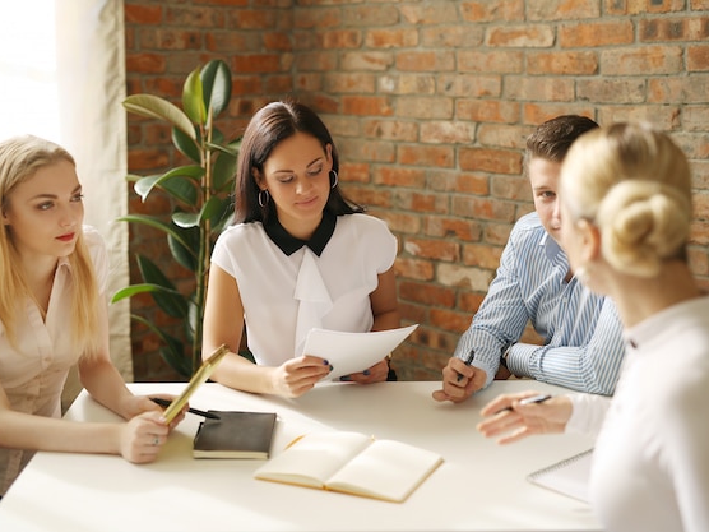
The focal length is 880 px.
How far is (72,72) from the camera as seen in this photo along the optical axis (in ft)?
9.89

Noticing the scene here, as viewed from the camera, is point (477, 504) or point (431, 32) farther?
point (431, 32)

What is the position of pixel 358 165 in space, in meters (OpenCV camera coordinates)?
(0.02, -0.40, 3.53)

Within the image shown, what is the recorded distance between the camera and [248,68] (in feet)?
11.7

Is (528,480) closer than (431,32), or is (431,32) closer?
(528,480)

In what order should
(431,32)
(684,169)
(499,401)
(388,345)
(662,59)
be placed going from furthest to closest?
1. (431,32)
2. (662,59)
3. (388,345)
4. (499,401)
5. (684,169)

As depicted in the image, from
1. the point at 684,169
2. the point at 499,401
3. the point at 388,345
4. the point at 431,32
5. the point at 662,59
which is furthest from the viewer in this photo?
the point at 431,32

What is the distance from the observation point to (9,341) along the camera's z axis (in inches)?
73.2

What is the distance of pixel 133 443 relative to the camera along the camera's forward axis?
1595 mm

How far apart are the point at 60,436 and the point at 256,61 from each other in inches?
88.8

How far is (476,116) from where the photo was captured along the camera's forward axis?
311cm

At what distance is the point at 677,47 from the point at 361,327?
1234 mm

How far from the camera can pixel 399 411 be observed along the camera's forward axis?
185 cm

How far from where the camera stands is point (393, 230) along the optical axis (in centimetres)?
346

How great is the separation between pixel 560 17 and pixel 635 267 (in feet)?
6.04

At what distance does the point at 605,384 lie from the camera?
76.0 inches

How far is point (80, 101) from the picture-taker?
3046 mm

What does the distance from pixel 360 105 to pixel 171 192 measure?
0.93 metres

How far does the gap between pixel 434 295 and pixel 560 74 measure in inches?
37.7

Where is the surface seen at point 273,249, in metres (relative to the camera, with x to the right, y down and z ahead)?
(-0.21, -0.04, 2.27)

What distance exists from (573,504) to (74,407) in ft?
3.53

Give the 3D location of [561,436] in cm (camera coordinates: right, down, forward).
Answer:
(40, 33, 170)

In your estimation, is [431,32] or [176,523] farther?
[431,32]
